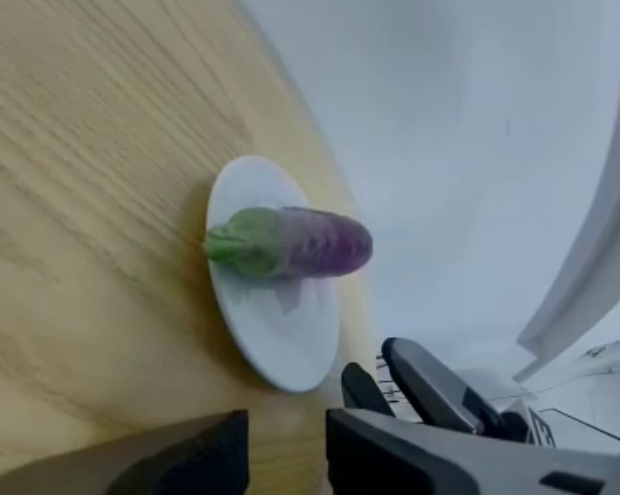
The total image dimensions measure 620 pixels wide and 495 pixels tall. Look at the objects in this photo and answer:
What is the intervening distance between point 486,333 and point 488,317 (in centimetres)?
22.7

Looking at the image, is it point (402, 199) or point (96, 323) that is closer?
point (96, 323)

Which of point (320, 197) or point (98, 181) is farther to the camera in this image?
point (320, 197)

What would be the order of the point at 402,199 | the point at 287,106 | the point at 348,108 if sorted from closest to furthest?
the point at 287,106
the point at 348,108
the point at 402,199

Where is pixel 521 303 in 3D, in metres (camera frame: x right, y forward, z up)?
(0.863, 0.840, -0.194)

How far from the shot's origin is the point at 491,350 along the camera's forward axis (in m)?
1.25

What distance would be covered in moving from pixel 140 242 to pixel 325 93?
0.40m

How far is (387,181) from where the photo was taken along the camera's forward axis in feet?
1.65

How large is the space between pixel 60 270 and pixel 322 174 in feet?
1.08

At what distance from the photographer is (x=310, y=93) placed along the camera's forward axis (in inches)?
15.09

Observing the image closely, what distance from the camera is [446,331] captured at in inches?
41.62

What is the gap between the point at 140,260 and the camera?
0.08m

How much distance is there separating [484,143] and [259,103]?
1.380ft

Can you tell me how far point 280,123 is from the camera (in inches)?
10.26

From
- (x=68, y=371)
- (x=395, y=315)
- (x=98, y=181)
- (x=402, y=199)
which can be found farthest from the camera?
(x=395, y=315)

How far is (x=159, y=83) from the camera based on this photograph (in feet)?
0.38

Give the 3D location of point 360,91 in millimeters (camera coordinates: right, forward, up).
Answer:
(81, 378, 250)

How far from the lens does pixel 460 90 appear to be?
1.163 feet

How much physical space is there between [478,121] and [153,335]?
536 mm

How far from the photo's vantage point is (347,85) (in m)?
0.37

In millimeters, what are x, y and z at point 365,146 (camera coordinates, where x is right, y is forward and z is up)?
(101, 451, 186)

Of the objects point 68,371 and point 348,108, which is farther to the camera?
point 348,108

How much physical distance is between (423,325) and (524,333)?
0.66 metres
